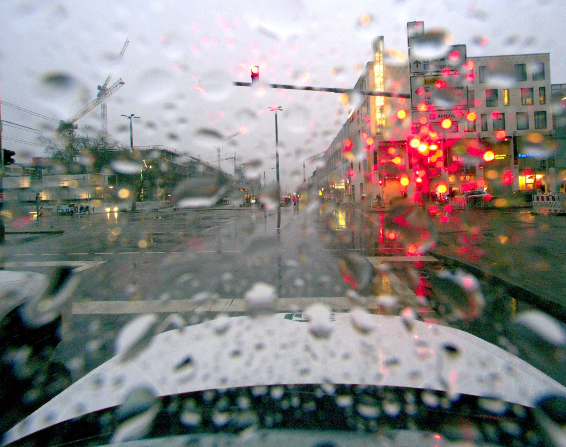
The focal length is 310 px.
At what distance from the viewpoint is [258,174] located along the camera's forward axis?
1582 inches

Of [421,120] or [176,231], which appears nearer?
[421,120]

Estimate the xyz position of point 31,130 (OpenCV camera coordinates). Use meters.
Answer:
(-9.13, -3.41, 11.86)

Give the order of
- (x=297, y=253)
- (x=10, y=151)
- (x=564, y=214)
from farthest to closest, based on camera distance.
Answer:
(x=564, y=214) > (x=10, y=151) > (x=297, y=253)

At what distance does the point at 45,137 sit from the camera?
1215 cm

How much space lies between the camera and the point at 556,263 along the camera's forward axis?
564 centimetres

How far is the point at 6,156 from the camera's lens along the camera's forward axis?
11.6 meters

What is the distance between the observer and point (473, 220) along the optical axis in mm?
14246

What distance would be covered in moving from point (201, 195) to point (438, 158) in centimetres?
5302

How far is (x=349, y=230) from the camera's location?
5645cm

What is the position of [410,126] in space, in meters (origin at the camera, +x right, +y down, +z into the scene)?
(4.74, -3.52, 10.84)

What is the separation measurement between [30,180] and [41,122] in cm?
214

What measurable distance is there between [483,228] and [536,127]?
4392 cm

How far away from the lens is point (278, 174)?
152 feet

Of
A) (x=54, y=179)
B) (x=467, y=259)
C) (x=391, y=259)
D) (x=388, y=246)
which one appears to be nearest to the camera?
(x=467, y=259)

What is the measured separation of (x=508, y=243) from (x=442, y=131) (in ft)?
134

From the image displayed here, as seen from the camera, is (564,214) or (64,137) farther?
(564,214)

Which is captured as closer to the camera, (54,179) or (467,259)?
(467,259)

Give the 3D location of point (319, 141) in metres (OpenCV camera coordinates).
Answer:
(6.96, -14.92, 55.60)

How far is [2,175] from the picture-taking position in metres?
11.7

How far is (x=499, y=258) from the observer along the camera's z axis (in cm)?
633

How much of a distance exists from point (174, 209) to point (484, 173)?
4440 centimetres

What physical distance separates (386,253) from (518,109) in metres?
7.00
